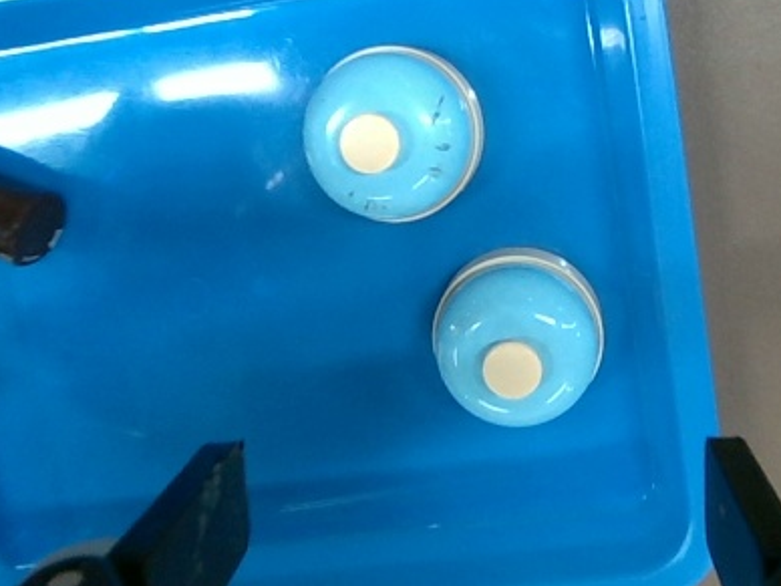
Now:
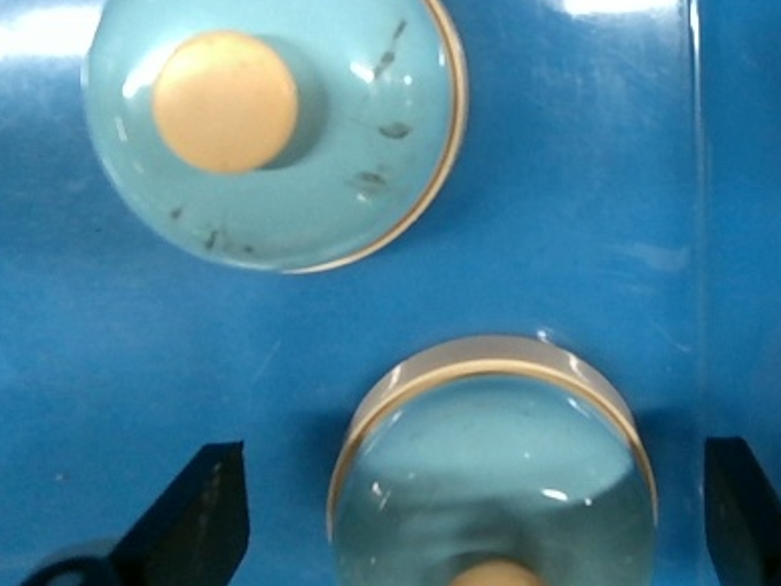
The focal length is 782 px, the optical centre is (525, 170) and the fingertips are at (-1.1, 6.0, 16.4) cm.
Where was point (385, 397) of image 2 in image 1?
[459, 278]
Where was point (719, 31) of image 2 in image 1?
[607, 78]
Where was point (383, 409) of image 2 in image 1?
[458, 283]
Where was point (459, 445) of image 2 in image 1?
[492, 293]
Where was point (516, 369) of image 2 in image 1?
[521, 260]
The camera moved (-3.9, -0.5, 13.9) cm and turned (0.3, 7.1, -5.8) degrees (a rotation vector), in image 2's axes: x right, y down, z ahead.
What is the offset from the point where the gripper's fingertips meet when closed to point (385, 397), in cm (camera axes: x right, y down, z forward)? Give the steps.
Match in image 1: (459, 278)
Lens distortion: small
With the camera's turn undone = (459, 278) rotated by (-0.3, -7.1, 5.8) degrees = (349, 272)
Disparity in y = 272 - 397 = -125 px
Pixels from centre = 272 - 170 = 102 px
Depth = (focal length · move down - pixels from centre · move ahead) / disparity = (782 · (-0.5) - 102 · 13.9) / (-125) = (-391 - 1417.8) / (-125) = -1808.8 / (-125) = 14.5 cm
Right of the camera = (x - centre x) · depth / focal length = (385 - 525) · 14.5 / 782 = -2.6 cm
Down from the camera = (y - centre y) · depth / focal length = (397 - 170) · 14.5 / 782 = 4.2 cm
Offset = (right, down, depth) - fingertips = (-2.6, 4.2, 14.5) - (-1.1, 6.0, 16.4) = (-1.5, -1.8, -1.9) cm
Between the fingers? no
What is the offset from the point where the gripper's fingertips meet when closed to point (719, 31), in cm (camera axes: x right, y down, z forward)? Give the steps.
Match in image 1: (607, 78)
Lens distortion: small
With the camera's turn undone = (607, 78) rotated by (-0.3, -7.1, 5.8) degrees = (519, 86)
Disparity in x = 519 - 719 = -200 px
Pixels from centre = 519 - 525 = -6 px
Depth = (focal length · move right - pixels from centre · move ahead) / disparity = (782 · (-3.9) - (-6) · 13.9) / (-200) = (-3049.8 - (-83.4)) / (-200) = -2966.4 / (-200) = 14.8 cm
Right of the camera = (x - centre x) · depth / focal length = (719 - 525) · 14.8 / 782 = 3.7 cm
Down from the camera = (y - centre y) · depth / focal length = (31 - 170) · 14.8 / 782 = -2.6 cm
Offset = (right, down, depth) - fingertips = (3.7, -2.6, 14.8) - (-1.1, 6.0, 16.4) = (4.8, -8.6, -1.6) cm
Between the fingers? no
